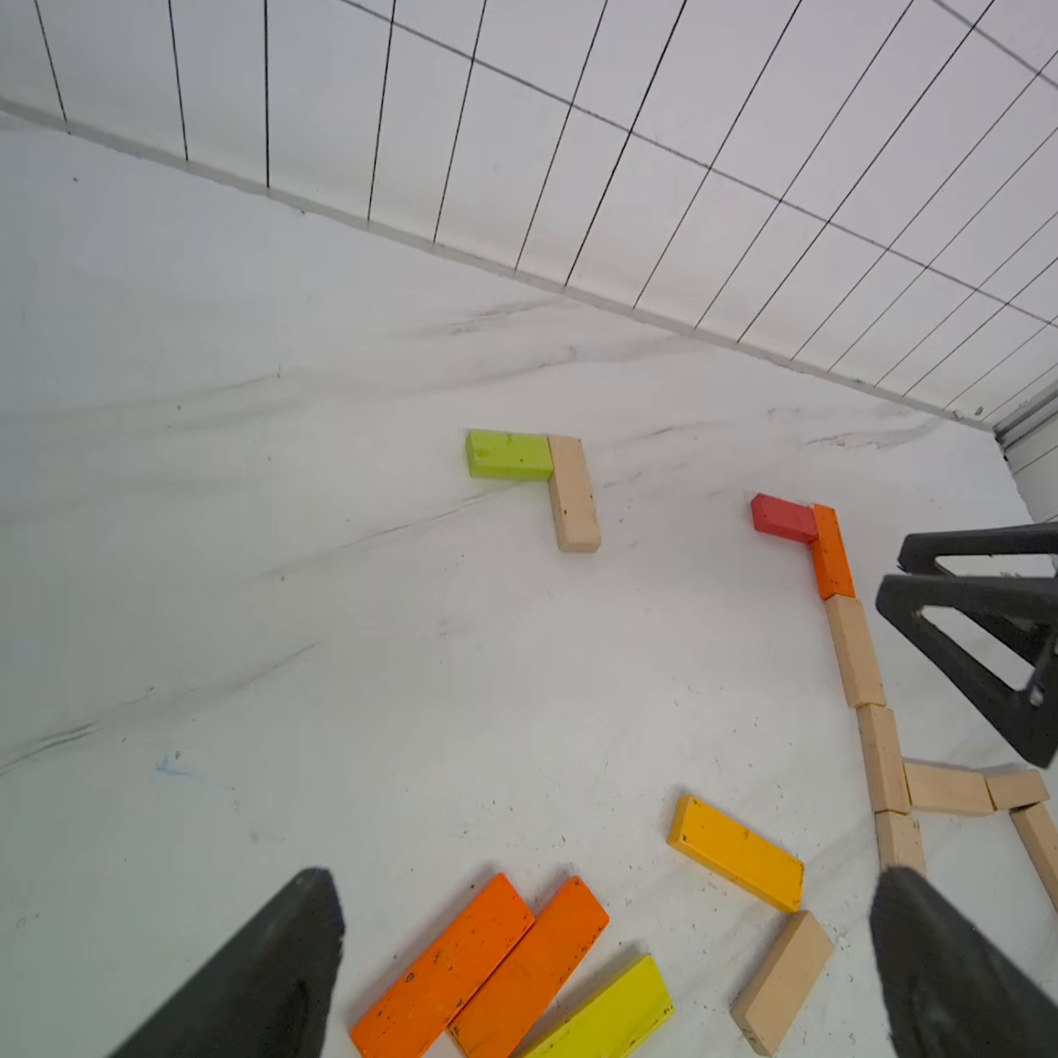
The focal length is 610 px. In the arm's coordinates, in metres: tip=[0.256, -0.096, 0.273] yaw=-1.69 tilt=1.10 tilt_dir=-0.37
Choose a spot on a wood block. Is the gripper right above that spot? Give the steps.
Wood block: at (711, 839)
Where the gripper would land: (355, 945)
Error right in the picture: about 0.196 m
Error up in the picture: about 0.055 m
Picture right, in the arm's axes = (cos(yaw), sin(yaw)) = (cos(-1.69), sin(-1.69)) = (-0.119, -0.993)
Picture up, in the arm's axes = (-sin(yaw), cos(yaw)) = (0.993, -0.119)
Move = error right * picture right + error up * picture up = 0.196 * (-0.119, -0.993) + 0.055 * (0.993, -0.119) = (0.031, -0.201) m
Target = tip + move = (0.256, -0.096) + (0.031, -0.201) = (0.287, -0.297) m
Length of the move = sqrt(0.031^2 + (-0.201)^2) = 0.203 m
Lined up (within 0.02 m)? 0.203 >= 0.02, so no
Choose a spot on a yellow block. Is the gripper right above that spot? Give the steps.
Yellow block: at (627, 1010)
Where the gripper would land: (355, 945)
Error right in the picture: about 0.137 m
Error up in the picture: about -0.025 m
Picture right, in the arm's axes = (cos(yaw), sin(yaw)) = (cos(-1.69), sin(-1.69)) = (-0.119, -0.993)
Picture up, in the arm's axes = (-sin(yaw), cos(yaw)) = (0.993, -0.119)
Move = error right * picture right + error up * picture up = 0.137 * (-0.119, -0.993) + (-0.025) * (0.993, -0.119) = (-0.041, -0.133) m
Target = tip + move = (0.256, -0.096) + (-0.041, -0.133) = (0.215, -0.229) m
Length of the move = sqrt((-0.041)^2 + (-0.133)^2) = 0.139 m
Lined up (within 0.02 m)? 0.139 >= 0.02, so no
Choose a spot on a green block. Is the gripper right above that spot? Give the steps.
Green block: at (511, 457)
Where the gripper would land: (355, 945)
Error right in the picture: about 0.048 m
Error up in the picture: about 0.282 m
Picture right, in the arm's axes = (cos(yaw), sin(yaw)) = (cos(-1.69), sin(-1.69)) = (-0.119, -0.993)
Picture up, in the arm's axes = (-sin(yaw), cos(yaw)) = (0.993, -0.119)
Move = error right * picture right + error up * picture up = 0.048 * (-0.119, -0.993) + 0.282 * (0.993, -0.119) = (0.274, -0.081) m
Target = tip + move = (0.256, -0.096) + (0.274, -0.081) = (0.530, -0.177) m
Length of the move = sqrt(0.274^2 + (-0.081)^2) = 0.286 m
Lined up (within 0.02 m)? 0.286 >= 0.02, so no
